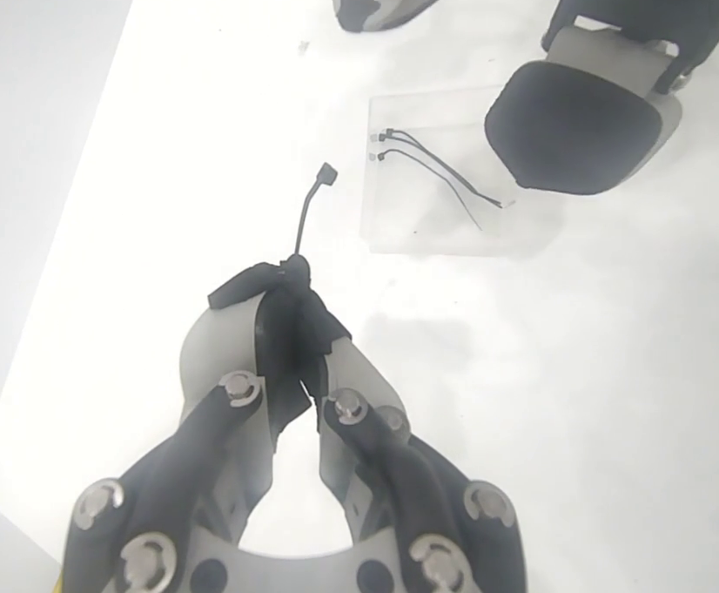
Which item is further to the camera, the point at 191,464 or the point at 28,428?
the point at 28,428

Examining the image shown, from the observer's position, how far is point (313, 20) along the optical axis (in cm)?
31.3

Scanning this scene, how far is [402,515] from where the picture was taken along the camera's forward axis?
0.07 meters

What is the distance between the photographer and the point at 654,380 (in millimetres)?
271

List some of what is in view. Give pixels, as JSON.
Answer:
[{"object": "clear plastic sheet", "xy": [422, 231]}, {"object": "thin black zip tie", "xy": [306, 212]}]

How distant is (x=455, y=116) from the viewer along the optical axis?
0.29 metres

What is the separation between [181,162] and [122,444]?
26.9cm

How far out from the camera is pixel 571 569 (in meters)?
0.27

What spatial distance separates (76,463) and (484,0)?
52.4cm

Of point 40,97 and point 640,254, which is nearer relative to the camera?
point 640,254

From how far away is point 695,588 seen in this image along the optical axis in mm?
263

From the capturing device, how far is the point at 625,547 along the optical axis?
268mm

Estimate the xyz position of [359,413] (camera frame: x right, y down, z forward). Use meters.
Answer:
(-0.001, 0.027, 0.091)

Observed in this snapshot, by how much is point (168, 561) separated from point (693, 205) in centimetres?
32.6

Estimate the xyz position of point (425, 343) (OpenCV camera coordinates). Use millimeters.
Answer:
(43, 35, 291)

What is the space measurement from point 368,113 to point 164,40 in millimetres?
208

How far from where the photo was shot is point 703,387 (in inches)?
10.52

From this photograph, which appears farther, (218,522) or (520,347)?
(520,347)
